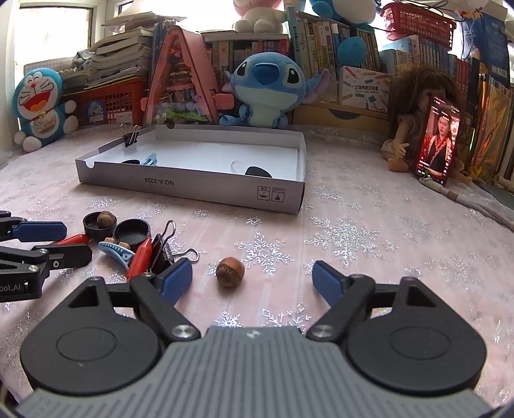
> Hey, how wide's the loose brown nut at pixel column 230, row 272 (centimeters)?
1.9 cm
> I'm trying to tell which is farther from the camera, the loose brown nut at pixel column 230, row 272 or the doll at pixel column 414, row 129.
the doll
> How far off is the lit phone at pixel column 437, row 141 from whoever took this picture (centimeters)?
33.3 cm
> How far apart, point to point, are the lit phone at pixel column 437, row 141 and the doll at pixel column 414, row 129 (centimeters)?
6.5 cm
